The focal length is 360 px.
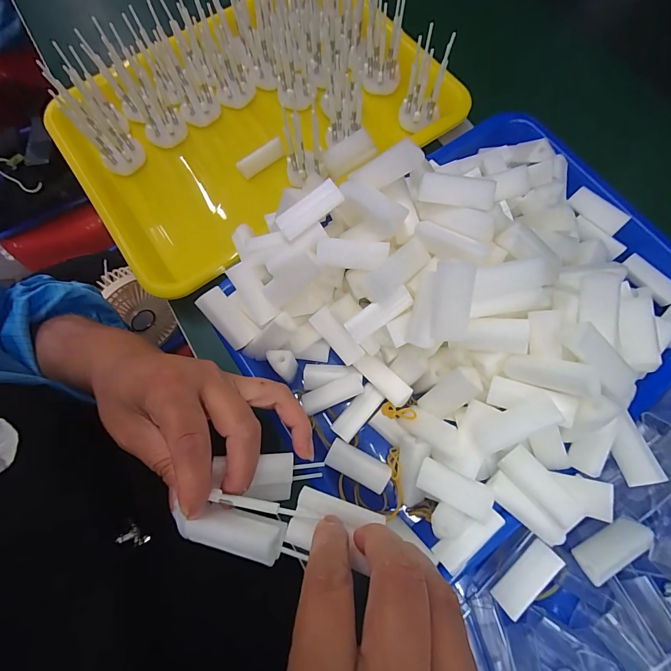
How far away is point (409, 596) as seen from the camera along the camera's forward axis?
0.401ft

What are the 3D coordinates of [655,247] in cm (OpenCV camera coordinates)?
(25.5, -7.0, 28.3)

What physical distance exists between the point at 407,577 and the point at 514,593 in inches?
5.50

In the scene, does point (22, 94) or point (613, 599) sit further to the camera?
point (22, 94)

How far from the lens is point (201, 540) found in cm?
18.1

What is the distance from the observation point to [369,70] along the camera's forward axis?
350 millimetres

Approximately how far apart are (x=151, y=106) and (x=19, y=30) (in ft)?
2.546

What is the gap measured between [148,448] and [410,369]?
17.0 centimetres

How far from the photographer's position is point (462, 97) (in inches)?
12.73

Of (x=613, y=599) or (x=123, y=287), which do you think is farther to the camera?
(x=123, y=287)

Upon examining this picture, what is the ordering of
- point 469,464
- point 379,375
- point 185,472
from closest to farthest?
point 185,472
point 469,464
point 379,375

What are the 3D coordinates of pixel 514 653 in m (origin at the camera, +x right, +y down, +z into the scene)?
(0.114, 0.203, 0.227)

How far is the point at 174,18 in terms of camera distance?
0.318 metres

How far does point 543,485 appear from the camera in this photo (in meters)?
0.208

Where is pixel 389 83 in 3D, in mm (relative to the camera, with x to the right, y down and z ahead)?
(54, -254, 359)

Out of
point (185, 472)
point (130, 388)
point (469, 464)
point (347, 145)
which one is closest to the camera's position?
point (185, 472)

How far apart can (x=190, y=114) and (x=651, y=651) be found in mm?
533

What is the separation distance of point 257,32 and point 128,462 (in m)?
0.411

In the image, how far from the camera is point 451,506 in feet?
0.736

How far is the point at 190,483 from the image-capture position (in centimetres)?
16.9

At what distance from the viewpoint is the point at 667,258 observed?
282 mm

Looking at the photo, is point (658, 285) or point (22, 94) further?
point (22, 94)

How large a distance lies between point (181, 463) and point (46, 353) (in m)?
0.172
